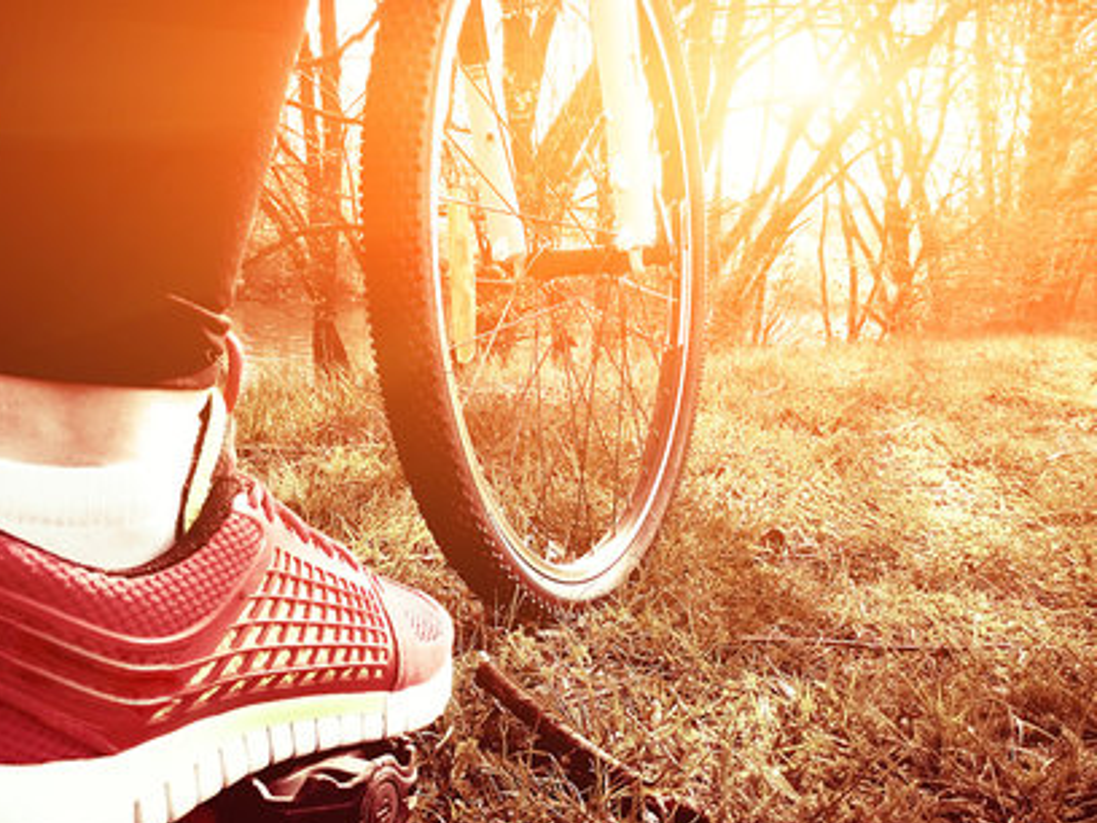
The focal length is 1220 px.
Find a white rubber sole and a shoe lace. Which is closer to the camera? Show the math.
White rubber sole: pixel (100, 786), depth ≈ 47.6 cm
Shoe lace: pixel (297, 523), depth ≈ 60.5 cm
Depths: 47.6 < 60.5
Answer: white rubber sole
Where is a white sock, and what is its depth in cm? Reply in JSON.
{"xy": [71, 504], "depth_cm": 49.0}
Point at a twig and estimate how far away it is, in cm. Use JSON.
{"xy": [584, 751], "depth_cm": 68.4}
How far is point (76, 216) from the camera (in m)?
0.474
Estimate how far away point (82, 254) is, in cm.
47.4
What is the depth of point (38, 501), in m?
0.485
